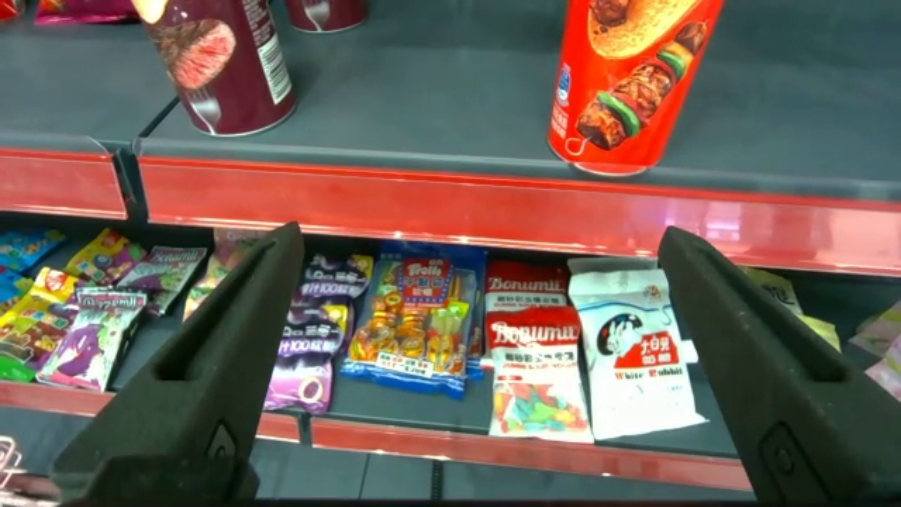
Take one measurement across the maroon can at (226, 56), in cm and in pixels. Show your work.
True size ~ 6.2 cm
Endpoints: (168, 74), (278, 41)
Size in the image = sqrt((278 - 168)**2 + (74 - 41)**2) = 115 px
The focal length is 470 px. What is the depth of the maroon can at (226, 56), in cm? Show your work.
Depth = focal length * true size / size in the image = 470 * 6.2 / 115 = 25.3 cm
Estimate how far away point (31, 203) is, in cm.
29.0
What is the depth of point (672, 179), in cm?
24.6
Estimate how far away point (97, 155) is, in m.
0.274
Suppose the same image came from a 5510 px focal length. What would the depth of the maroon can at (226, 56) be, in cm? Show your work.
Depth = focal length * true size / size in the image = 5510 * 6.2 / 115 = 297.1 cm
